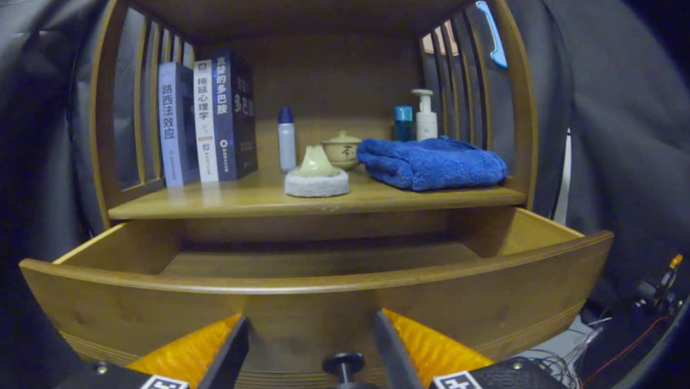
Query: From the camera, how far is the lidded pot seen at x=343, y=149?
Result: Approx. 50.8 cm
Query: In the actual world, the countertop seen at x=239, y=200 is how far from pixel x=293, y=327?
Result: Approx. 21.0 cm
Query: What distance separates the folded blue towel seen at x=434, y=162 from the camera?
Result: Approx. 32.1 cm
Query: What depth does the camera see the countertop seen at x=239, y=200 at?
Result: Approx. 30.8 cm
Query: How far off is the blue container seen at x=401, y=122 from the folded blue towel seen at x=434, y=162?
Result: Approx. 25.8 cm
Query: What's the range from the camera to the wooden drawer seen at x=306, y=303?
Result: Approx. 13.6 cm
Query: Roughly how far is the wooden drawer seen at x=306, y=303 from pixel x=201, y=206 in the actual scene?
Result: Approx. 20.6 cm
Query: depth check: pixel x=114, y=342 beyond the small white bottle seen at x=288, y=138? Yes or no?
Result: No
